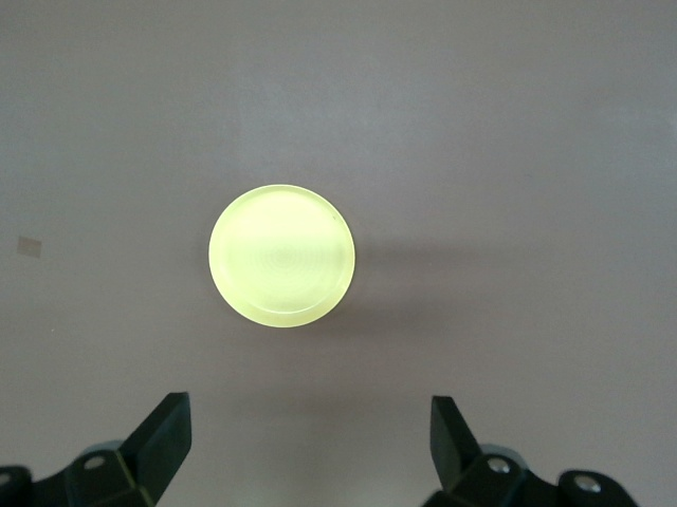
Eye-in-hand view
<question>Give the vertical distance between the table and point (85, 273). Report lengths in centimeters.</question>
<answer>Its height is 0.0 cm.</answer>
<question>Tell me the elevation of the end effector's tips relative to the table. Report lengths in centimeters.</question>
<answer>The tips are 37.7 cm up.</answer>
